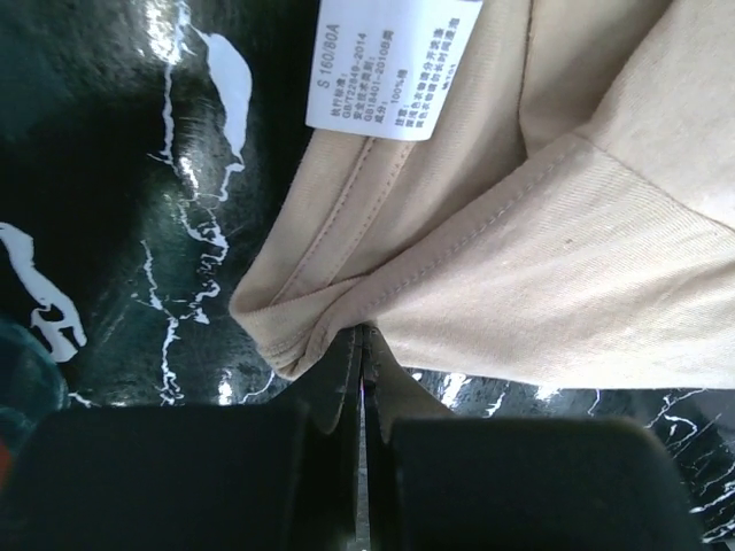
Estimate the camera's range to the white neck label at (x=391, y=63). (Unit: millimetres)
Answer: Approximately 92 millimetres.
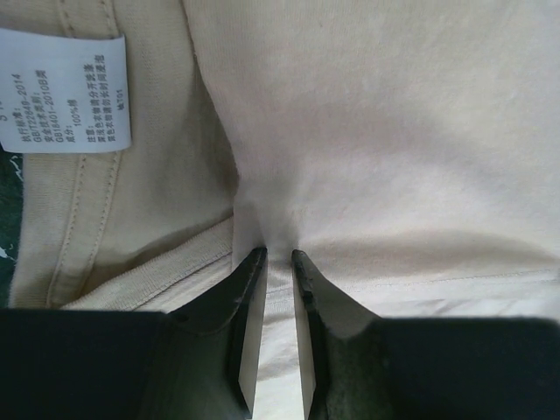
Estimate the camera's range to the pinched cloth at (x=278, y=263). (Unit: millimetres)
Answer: Approximately 153 millimetres.
